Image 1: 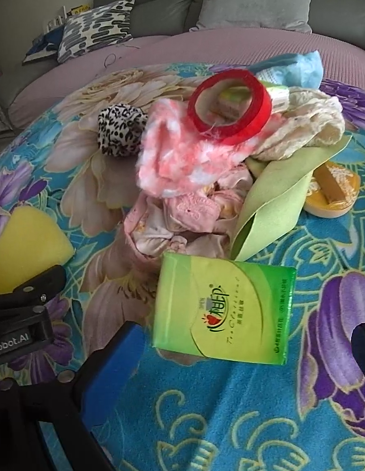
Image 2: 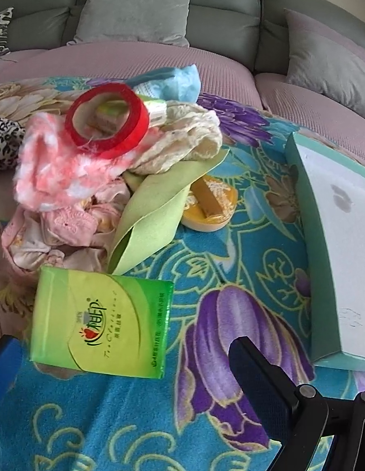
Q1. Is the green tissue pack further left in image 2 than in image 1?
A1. yes

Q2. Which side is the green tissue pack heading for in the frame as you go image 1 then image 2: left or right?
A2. left

